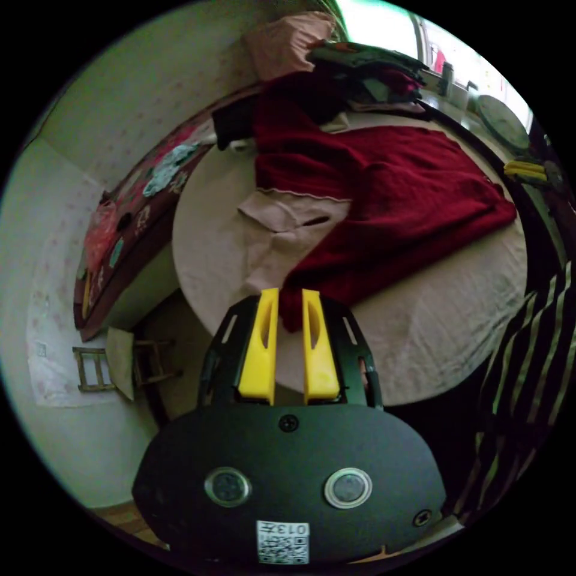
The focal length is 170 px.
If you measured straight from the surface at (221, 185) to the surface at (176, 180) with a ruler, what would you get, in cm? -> Around 46.1 cm.
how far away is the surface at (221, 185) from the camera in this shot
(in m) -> Maybe 0.354 m.
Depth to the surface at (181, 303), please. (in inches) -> 48.5 in, roughly.
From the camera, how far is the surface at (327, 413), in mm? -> About 47 mm from the camera.
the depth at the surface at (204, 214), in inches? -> Maybe 13.4 in.
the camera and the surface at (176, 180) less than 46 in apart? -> Yes
